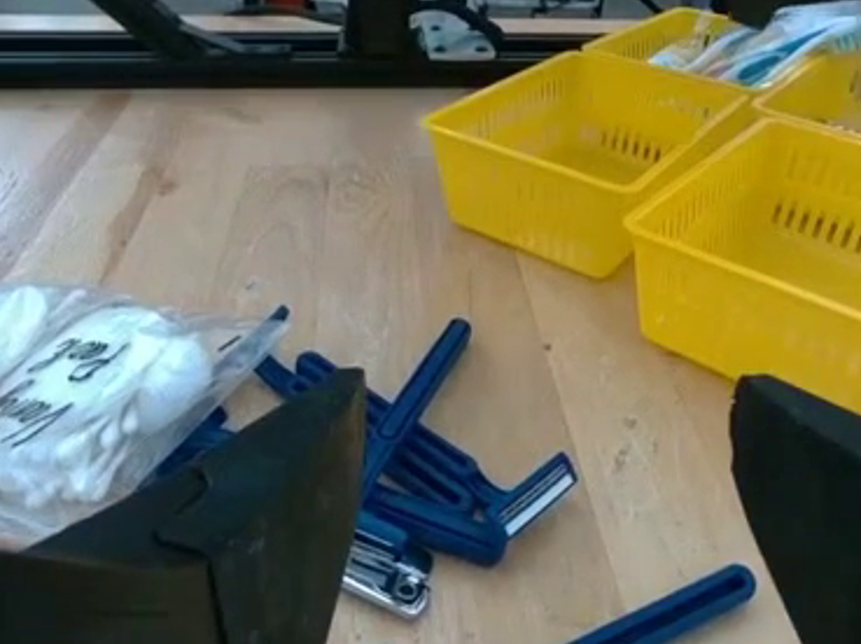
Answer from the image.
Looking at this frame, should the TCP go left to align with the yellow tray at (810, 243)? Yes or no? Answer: No.
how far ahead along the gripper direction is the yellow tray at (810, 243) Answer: About 0.268 meters.
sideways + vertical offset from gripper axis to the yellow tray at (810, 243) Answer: 0.163 meters to the right / 0.067 meters down.
